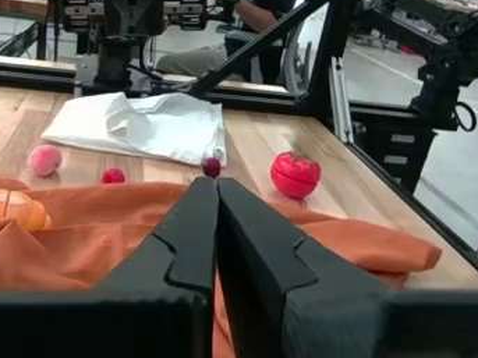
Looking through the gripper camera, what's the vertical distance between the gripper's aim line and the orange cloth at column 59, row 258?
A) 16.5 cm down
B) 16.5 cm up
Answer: A) 16.5 cm down
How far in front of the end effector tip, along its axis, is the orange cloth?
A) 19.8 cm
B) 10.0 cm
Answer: A) 19.8 cm
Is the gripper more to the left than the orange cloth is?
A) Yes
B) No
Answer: B) No
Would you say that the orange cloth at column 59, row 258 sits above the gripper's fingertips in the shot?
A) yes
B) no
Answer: B) no
